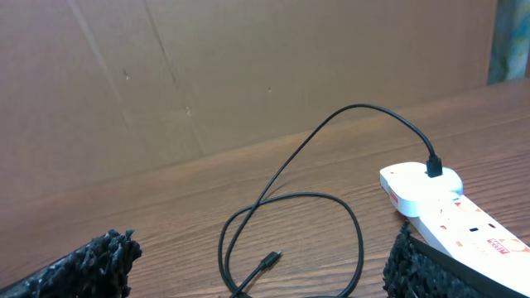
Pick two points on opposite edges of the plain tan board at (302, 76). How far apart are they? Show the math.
Actual size ≈ 68.4 cm
Opposite edges: (175, 76), (486, 76)
Apparent size = 486 - 175 = 311 px
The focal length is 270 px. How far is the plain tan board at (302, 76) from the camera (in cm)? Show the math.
Distance from the camera = focal length × actual size / apparent size = 270 × 68.4 / 311 = 59.4 cm
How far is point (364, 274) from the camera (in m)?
0.28
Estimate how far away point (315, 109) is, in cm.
61.4
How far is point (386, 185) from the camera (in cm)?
35.7
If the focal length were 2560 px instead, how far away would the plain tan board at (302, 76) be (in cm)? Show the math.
Distance from the camera = focal length × actual size / apparent size = 2560 × 68.4 / 311 = 563.0 cm
